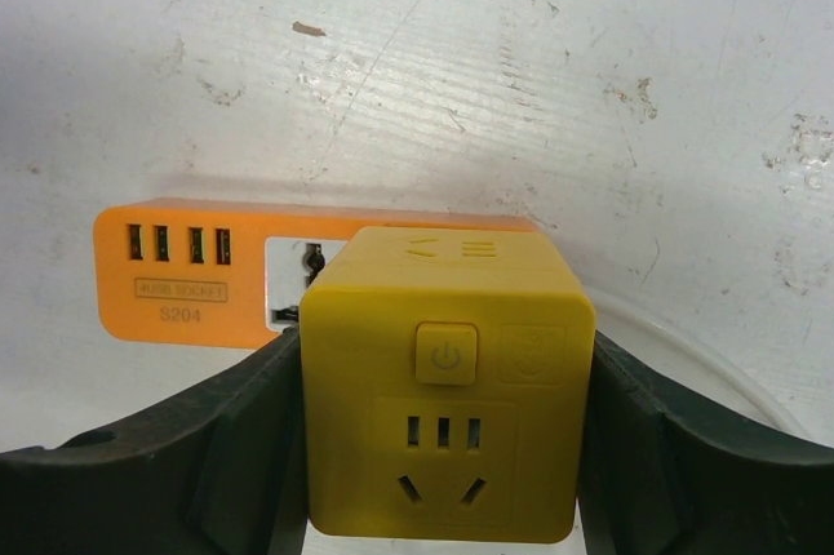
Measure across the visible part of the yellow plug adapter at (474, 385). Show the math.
True size ≈ 5.6 cm
Edge pixels: (304, 379), (586, 389)
Apparent size = √((586 - 304)² + (389 - 379)²) = 282 px
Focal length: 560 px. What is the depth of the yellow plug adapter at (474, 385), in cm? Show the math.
Depth = focal length × true size / apparent size = 560 × 5.6 / 282 = 11.1 cm
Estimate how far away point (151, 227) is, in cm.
19.1
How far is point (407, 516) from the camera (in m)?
0.12
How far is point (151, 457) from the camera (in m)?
0.06
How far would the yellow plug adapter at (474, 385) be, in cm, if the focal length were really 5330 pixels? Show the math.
Depth = focal length × true size / apparent size = 5330 × 5.6 / 282 = 105.8 cm
